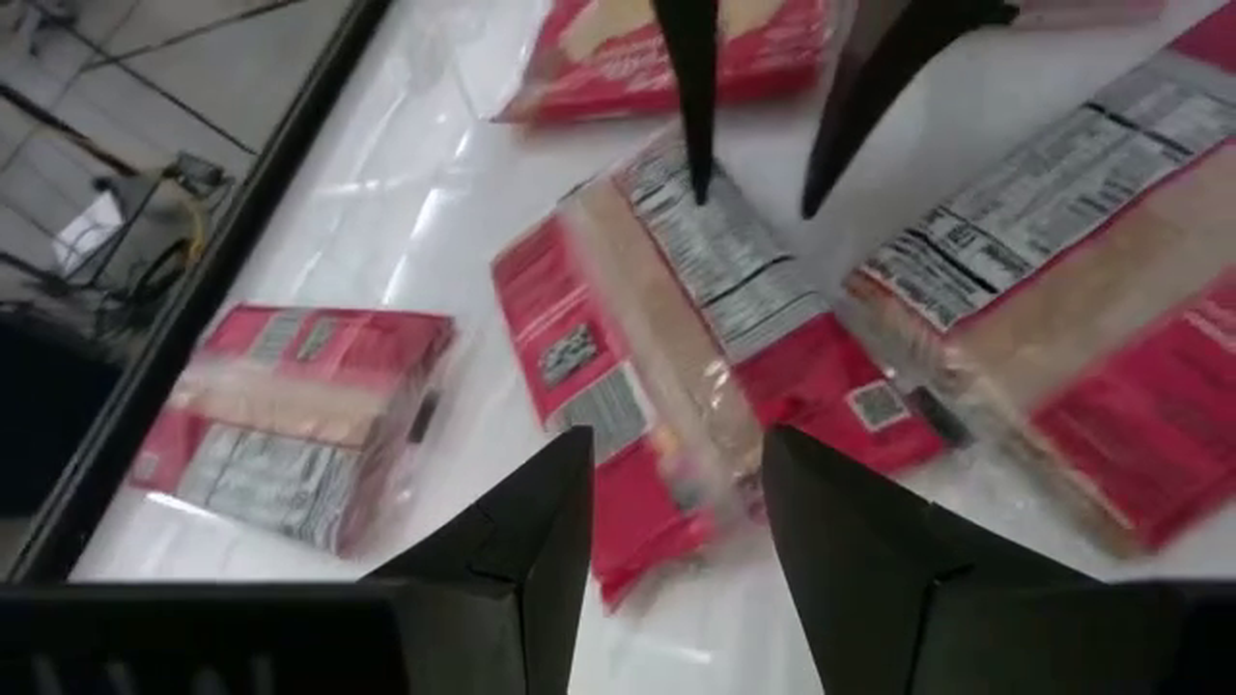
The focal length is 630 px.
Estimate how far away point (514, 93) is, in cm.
31.7
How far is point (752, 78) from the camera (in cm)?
25.2
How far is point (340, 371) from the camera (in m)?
0.268
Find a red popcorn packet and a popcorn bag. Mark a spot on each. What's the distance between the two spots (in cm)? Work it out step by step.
Red popcorn packet: pixel (277, 441), depth ~ 26.3 cm
Popcorn bag: pixel (684, 348), depth ~ 20.2 cm
Difference across the image ~ 17.1 cm
Depth difference = 26.3 - 20.2 = 6.1 cm
Straight-line distance = sqrt(difference across the image**2 + depth difference**2) = sqrt(17.1**2 + 6.1**2) = 18.2 cm
